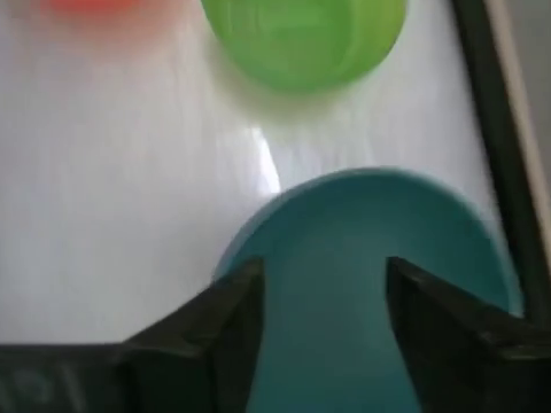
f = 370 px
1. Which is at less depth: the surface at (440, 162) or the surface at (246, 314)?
the surface at (246, 314)
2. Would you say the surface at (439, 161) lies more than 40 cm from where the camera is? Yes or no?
no
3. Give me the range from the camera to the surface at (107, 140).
about 23.8 cm
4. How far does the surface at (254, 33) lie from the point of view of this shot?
about 23.6 cm
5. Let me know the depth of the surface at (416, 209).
about 20.9 cm
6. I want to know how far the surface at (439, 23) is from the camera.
about 27.1 cm
